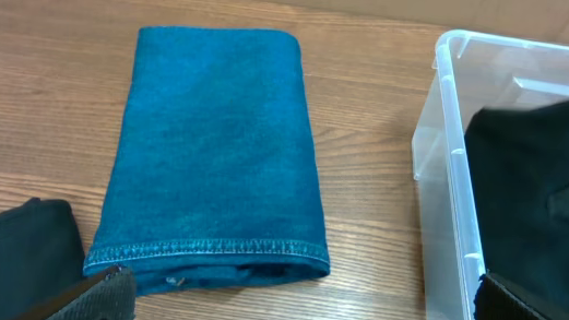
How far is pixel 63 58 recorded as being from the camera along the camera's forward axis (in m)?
0.487

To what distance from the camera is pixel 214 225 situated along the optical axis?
285mm

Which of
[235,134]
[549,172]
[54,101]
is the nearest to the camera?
[549,172]

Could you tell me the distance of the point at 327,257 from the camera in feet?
0.986

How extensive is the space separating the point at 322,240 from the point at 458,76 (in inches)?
8.83

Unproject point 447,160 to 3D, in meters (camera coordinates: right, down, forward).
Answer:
(0.123, 0.000, 0.262)

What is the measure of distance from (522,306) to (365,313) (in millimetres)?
263

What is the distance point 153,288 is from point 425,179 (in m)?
0.277

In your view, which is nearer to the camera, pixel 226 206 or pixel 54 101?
pixel 226 206

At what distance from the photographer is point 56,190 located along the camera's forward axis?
0.372m

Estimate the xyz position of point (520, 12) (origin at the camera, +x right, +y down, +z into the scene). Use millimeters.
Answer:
(376, -235, 540)

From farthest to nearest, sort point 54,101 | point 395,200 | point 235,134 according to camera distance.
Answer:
point 54,101, point 395,200, point 235,134

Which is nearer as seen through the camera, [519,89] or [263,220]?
[263,220]

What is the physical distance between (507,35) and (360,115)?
341mm

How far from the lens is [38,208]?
313 millimetres

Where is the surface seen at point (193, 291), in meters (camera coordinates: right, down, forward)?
(-0.080, 0.117, 0.319)

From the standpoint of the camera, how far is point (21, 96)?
444mm

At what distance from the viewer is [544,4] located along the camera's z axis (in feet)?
1.722

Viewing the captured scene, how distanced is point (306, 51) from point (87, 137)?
0.305m

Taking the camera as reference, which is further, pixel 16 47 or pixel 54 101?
pixel 16 47

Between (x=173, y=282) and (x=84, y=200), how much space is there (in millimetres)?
144

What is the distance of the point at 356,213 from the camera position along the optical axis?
1.211ft

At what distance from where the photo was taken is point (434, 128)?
33.8cm
